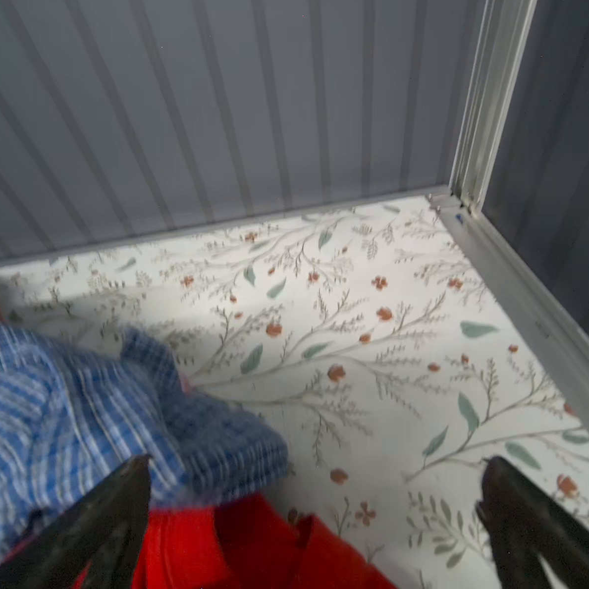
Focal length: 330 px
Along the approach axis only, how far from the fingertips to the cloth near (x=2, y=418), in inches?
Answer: Around 1.5 inches
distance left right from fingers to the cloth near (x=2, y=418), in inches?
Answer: Left: 5.0 inches
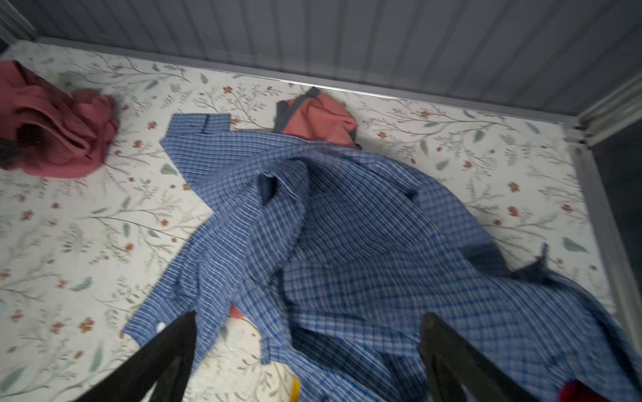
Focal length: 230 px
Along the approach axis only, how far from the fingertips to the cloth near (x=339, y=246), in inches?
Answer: Around 3.8 inches
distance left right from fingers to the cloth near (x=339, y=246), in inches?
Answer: Right: 1.1 inches
